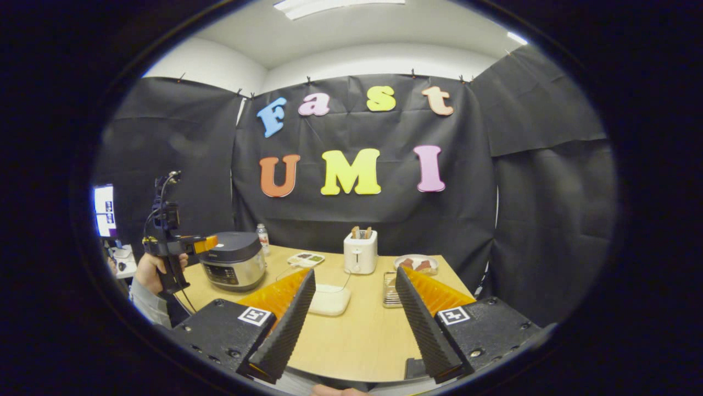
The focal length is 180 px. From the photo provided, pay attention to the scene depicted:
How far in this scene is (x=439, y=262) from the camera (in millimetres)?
714

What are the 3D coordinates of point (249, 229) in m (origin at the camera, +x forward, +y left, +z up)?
(1.115, 0.743, -0.224)

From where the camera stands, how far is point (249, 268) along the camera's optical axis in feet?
1.446

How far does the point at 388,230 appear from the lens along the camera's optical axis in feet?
3.159

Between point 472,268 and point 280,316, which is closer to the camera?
point 280,316

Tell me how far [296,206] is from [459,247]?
1.051 meters

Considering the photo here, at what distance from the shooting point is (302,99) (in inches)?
41.28

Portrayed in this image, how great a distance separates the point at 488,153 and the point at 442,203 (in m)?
0.500

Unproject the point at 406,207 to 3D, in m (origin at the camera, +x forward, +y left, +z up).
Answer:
(0.934, -0.298, -0.036)

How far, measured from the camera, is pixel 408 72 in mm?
922

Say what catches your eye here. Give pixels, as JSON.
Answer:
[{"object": "table", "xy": [357, 341]}]

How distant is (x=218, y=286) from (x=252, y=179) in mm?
874

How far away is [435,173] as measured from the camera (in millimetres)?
890

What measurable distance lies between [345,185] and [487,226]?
0.939 meters

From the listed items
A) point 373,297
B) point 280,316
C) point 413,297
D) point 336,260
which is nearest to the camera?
point 280,316

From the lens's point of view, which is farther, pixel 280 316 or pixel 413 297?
pixel 413 297

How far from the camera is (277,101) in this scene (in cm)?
106.7

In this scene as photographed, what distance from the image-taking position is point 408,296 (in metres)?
0.104
